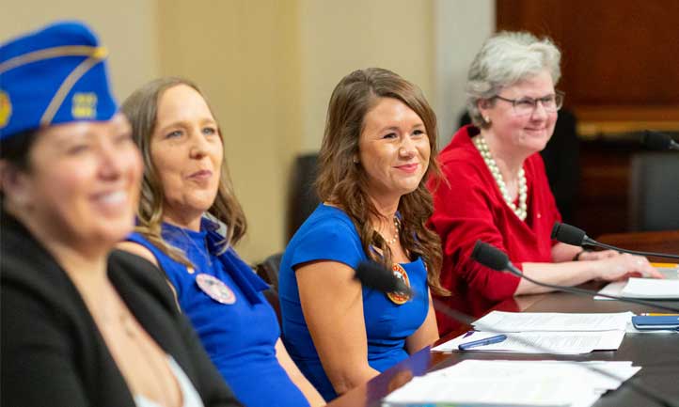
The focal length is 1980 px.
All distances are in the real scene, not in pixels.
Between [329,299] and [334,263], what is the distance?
0.26 ft

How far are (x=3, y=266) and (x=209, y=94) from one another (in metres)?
6.65

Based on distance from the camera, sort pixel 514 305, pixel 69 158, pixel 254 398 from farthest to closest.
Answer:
1. pixel 514 305
2. pixel 254 398
3. pixel 69 158

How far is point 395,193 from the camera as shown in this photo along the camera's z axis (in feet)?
15.7

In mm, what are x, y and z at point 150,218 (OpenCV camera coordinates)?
(-341, 27, 3559)

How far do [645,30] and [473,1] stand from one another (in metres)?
0.94

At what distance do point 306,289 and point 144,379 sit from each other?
1880mm

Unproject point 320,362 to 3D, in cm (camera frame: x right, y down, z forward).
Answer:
(-4, 36, 453)

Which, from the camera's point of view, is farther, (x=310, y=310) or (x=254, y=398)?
(x=310, y=310)

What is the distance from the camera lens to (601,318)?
14.8ft

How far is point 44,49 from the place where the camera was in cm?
222

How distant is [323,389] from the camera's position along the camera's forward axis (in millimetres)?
4504

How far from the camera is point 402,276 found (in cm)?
458

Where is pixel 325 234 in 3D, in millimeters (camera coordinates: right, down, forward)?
(-30, 68, 4336)

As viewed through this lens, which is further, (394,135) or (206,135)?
(394,135)

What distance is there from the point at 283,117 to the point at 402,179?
5657mm

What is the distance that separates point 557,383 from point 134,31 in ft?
15.3

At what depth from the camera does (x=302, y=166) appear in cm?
1035

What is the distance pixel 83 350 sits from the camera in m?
2.37

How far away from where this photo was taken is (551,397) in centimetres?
296

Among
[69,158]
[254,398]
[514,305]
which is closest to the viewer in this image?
[69,158]

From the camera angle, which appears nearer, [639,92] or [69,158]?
[69,158]

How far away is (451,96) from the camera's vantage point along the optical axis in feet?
34.8
